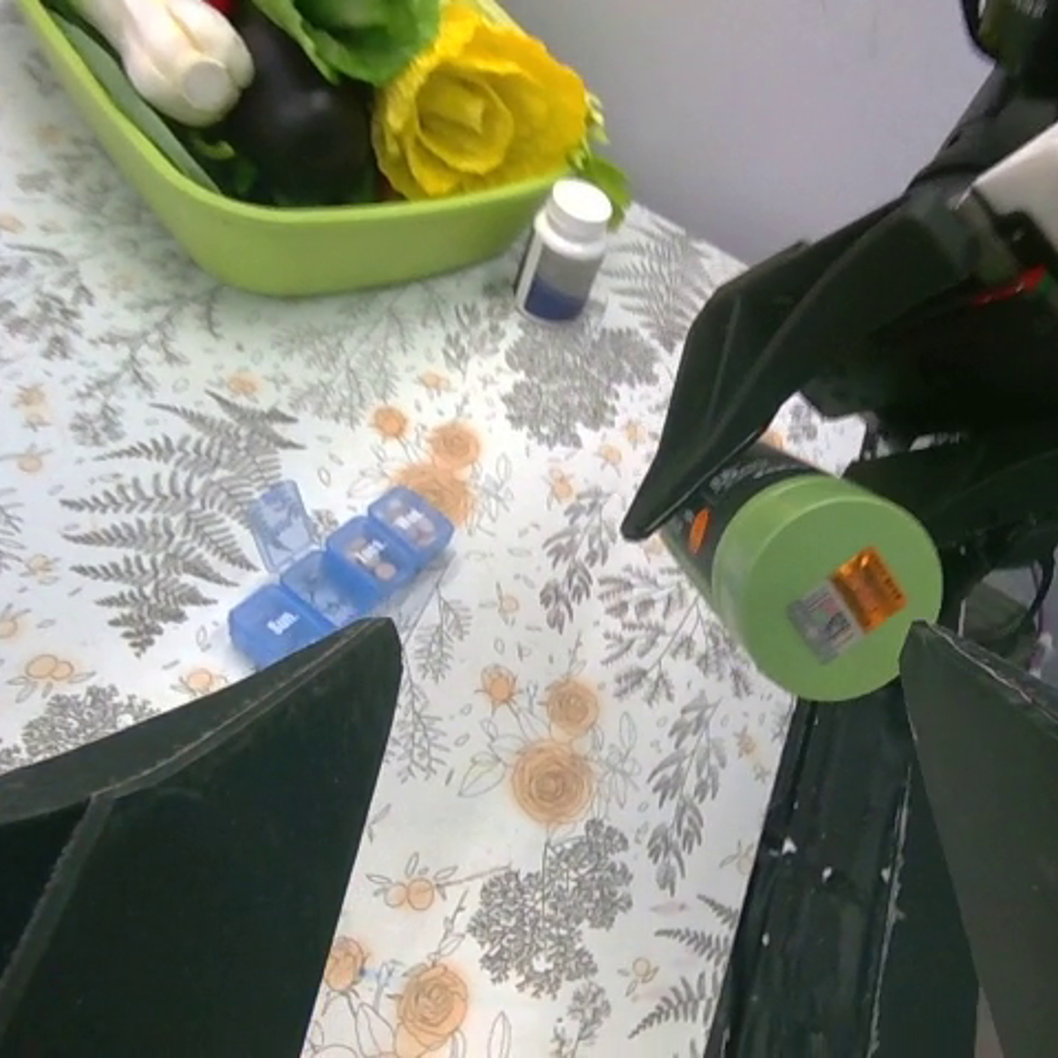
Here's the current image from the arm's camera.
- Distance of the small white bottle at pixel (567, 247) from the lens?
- 54.4 centimeters.
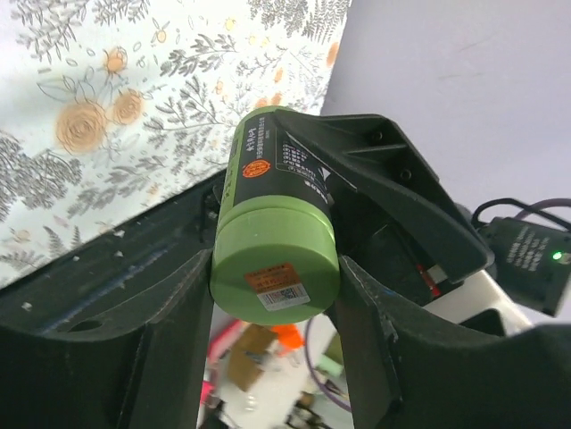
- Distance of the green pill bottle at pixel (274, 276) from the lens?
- 12.6 centimeters.
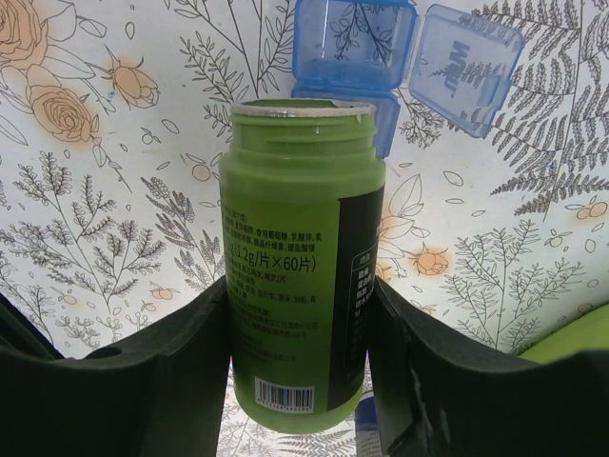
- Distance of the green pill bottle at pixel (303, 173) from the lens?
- 9.0 centimeters.
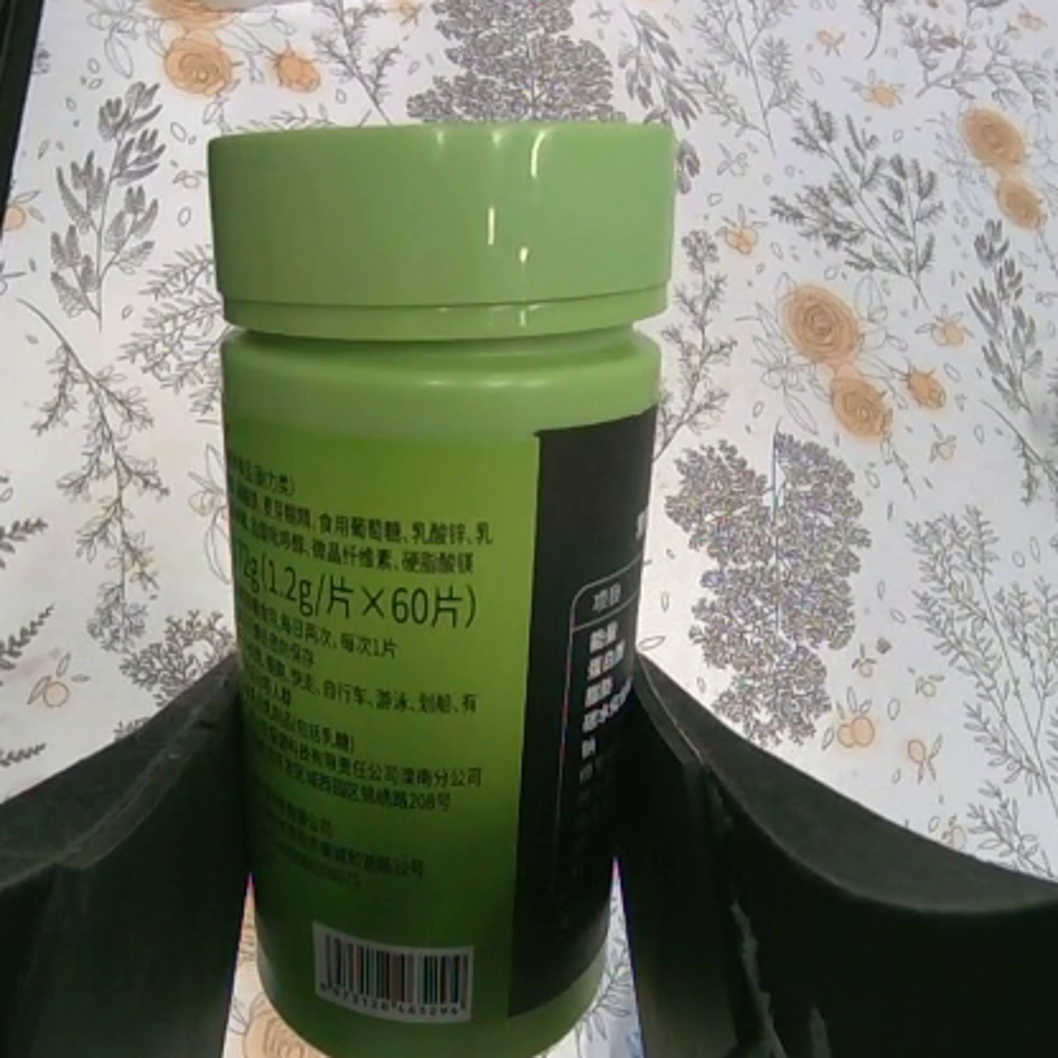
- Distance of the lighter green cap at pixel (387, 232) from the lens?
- 8.7 centimeters.
